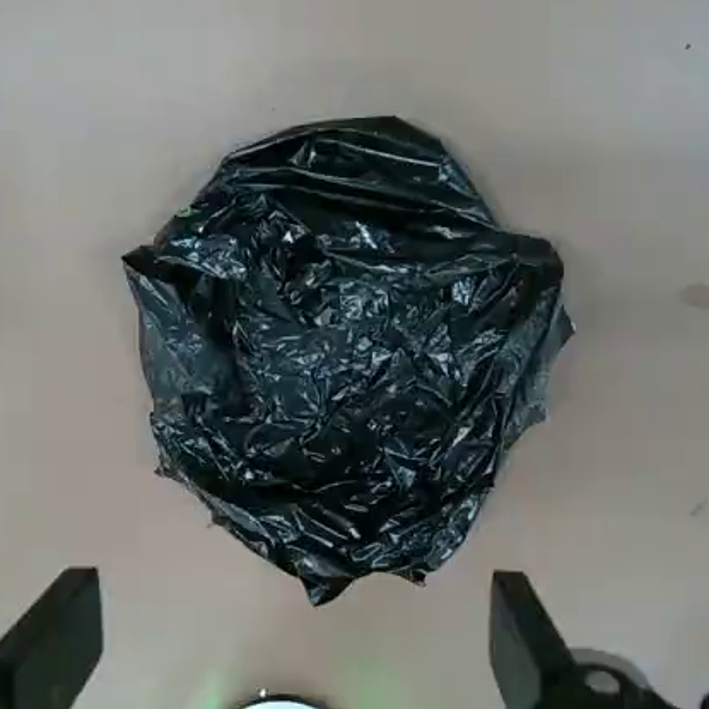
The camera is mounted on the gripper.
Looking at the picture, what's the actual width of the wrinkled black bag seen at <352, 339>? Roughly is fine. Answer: 32 centimeters
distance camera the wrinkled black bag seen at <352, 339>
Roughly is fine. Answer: Maybe 54 centimeters.
